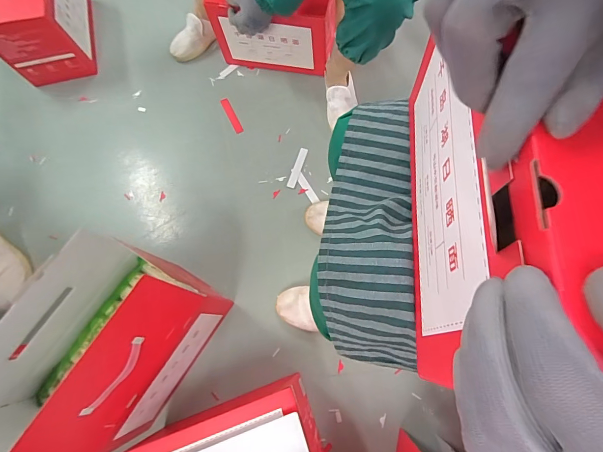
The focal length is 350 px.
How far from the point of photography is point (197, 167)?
99.0 cm

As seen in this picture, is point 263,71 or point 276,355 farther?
point 263,71

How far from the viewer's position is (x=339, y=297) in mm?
338

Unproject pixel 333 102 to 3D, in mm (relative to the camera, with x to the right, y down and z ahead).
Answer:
(92, -340, 945)

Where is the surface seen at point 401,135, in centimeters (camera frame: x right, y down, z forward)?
(11.7, -10.5, 39.0)

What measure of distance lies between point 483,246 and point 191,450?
2.107 ft

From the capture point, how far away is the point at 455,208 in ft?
0.700

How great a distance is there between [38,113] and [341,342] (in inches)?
44.44

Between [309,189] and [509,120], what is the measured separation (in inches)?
31.41

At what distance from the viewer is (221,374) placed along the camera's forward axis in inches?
32.50

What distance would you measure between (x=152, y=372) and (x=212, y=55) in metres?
0.888

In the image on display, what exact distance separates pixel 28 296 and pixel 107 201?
0.527 metres

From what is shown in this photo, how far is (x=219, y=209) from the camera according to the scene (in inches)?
36.82

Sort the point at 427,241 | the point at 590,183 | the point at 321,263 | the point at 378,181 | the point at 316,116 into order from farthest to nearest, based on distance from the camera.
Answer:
the point at 316,116, the point at 378,181, the point at 321,263, the point at 427,241, the point at 590,183

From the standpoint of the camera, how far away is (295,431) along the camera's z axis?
0.614 metres

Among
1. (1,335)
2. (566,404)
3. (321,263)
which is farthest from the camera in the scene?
(1,335)

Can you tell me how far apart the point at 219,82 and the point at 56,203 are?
1.790 feet

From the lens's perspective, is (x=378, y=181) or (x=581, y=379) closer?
(x=581, y=379)

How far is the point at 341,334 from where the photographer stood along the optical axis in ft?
1.195

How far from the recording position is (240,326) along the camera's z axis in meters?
0.848

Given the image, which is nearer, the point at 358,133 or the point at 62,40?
the point at 358,133

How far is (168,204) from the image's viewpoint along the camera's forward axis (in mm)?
960

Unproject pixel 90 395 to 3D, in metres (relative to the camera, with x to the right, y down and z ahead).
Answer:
(-0.294, 0.239, 0.550)
